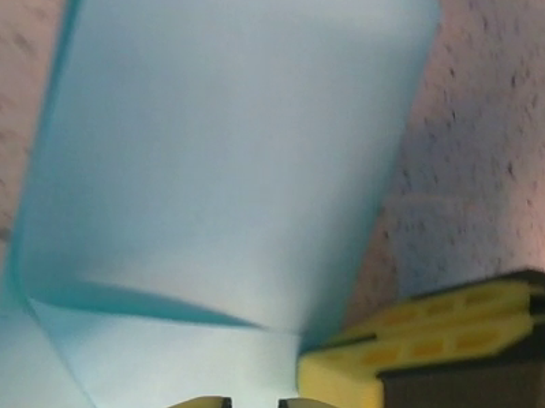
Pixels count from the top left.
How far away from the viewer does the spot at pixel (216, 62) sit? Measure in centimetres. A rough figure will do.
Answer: 13
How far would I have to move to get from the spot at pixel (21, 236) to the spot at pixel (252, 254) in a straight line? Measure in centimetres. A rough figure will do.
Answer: 6
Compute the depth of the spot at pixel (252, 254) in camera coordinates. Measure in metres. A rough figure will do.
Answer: 0.14
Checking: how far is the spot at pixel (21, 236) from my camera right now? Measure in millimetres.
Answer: 105
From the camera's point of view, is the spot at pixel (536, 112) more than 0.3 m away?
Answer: No.
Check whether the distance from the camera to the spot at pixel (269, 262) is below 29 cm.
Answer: Yes.
